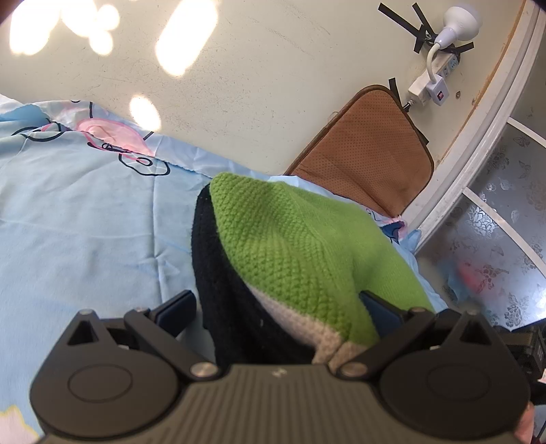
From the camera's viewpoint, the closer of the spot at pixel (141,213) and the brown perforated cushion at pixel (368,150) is the spot at pixel (141,213).
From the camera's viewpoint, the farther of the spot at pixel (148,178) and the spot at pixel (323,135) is the spot at pixel (323,135).
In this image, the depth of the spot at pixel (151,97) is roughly 29.8 cm.
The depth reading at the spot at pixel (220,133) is 37.5 cm.
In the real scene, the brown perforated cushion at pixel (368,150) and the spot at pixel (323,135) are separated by 10.8 cm, point to point.
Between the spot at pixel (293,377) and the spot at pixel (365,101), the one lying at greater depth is the spot at pixel (365,101).
